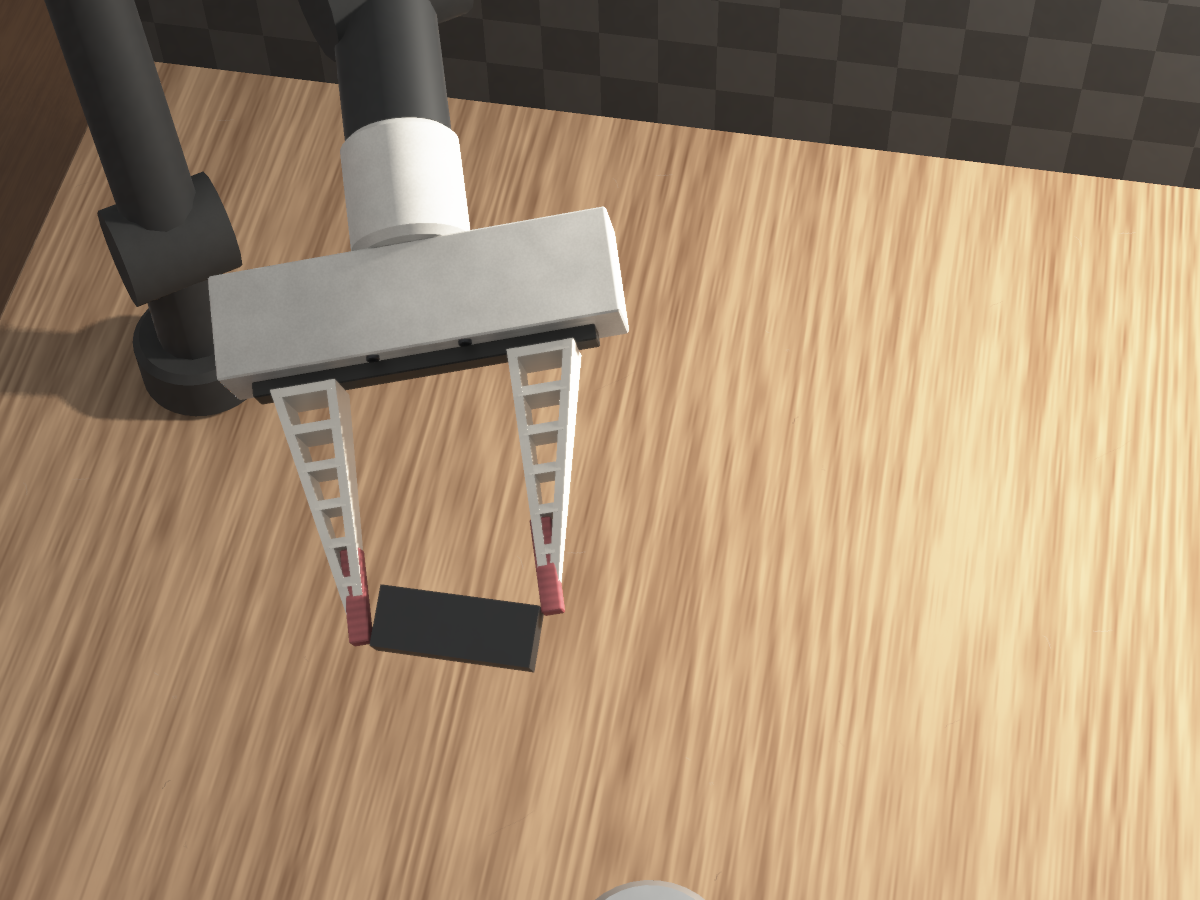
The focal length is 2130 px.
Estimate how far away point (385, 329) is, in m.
0.765
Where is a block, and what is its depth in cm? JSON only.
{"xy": [457, 628], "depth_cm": 74.3}
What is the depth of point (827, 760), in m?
1.018
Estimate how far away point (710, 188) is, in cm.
123.6
